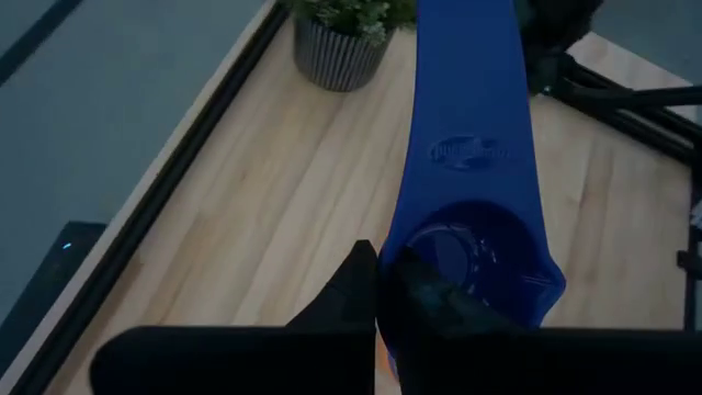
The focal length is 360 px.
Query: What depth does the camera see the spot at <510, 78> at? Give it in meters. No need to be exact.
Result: about 0.10 meters
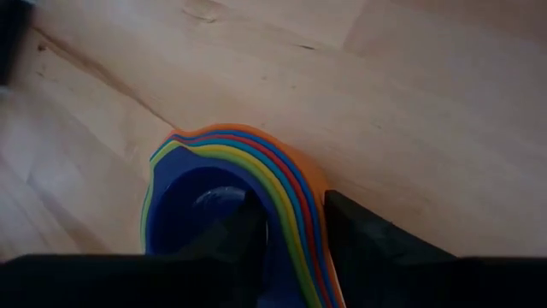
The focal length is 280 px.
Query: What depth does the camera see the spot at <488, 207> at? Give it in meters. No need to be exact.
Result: about 0.12 meters
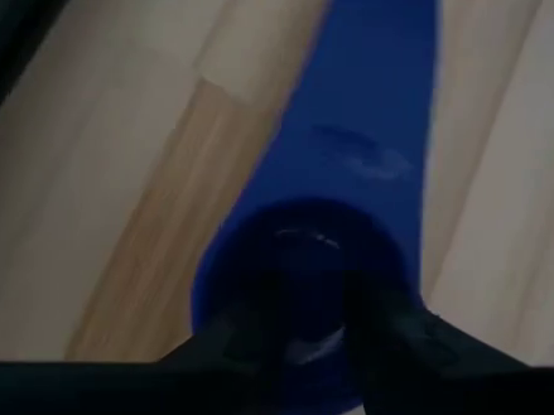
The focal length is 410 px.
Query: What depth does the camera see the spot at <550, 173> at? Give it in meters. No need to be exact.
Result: about 0.14 meters
